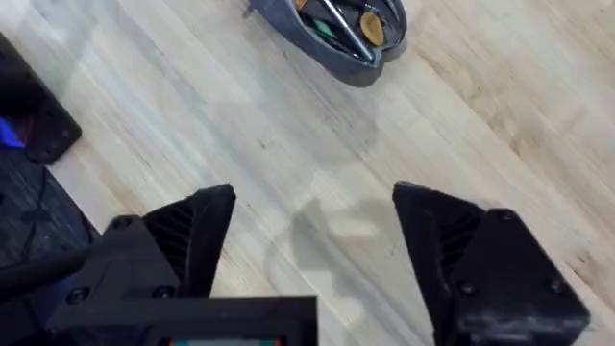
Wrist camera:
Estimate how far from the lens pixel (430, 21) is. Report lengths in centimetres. ~41.6 cm
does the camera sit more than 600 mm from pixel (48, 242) yes
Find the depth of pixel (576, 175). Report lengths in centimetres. ~39.1 cm
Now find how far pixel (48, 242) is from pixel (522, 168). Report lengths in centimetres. ~168.4 cm
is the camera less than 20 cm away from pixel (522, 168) no
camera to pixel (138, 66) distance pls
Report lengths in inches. ~18.1 in
